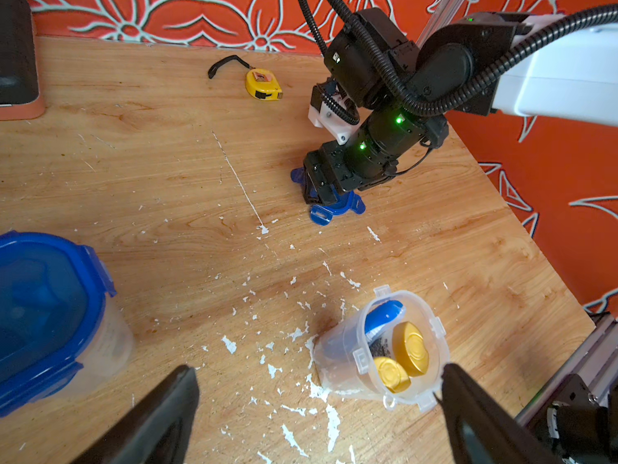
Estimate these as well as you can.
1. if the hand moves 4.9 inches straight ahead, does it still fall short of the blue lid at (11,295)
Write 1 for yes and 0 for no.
0
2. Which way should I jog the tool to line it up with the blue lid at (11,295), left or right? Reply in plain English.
For alignment with the blue lid at (11,295), the direction of travel is left.
